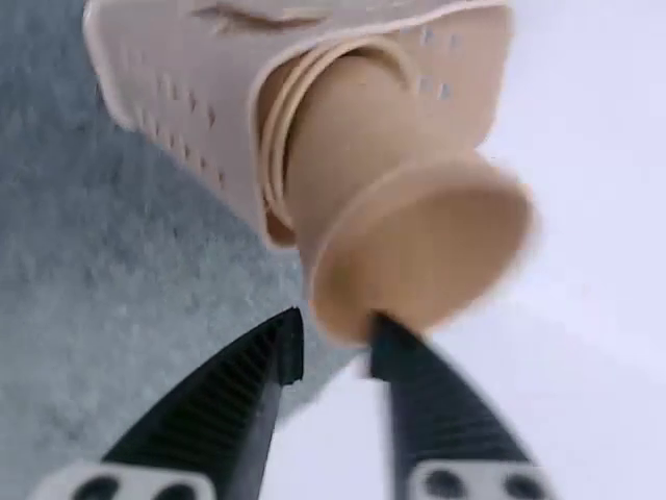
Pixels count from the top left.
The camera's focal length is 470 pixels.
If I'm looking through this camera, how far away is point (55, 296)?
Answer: 29.1 centimeters
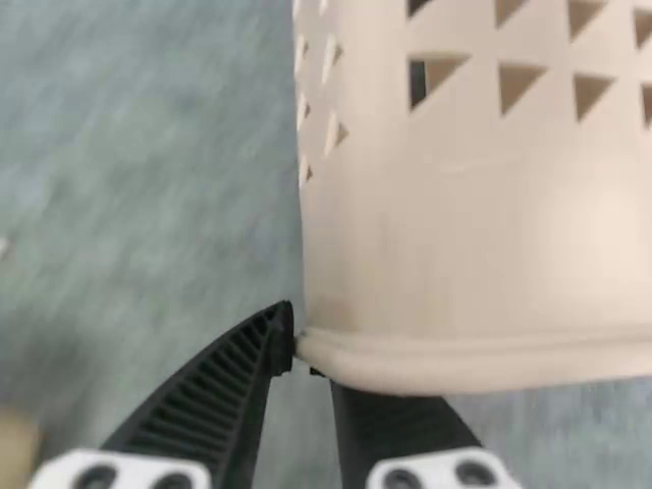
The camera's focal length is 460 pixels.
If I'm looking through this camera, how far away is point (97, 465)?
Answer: 7.3 centimeters
